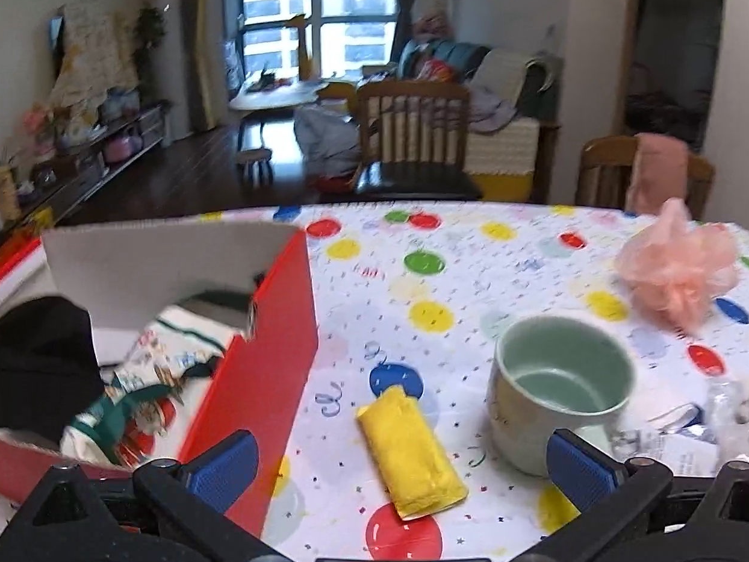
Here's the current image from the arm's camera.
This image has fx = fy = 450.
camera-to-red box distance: 24.3 centimetres.
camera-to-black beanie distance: 25.4 centimetres.
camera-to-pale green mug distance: 29.2 centimetres.
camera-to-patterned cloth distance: 23.8 centimetres.
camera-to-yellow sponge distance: 26.0 centimetres.
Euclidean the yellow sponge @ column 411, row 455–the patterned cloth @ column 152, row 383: 16.1 centimetres.
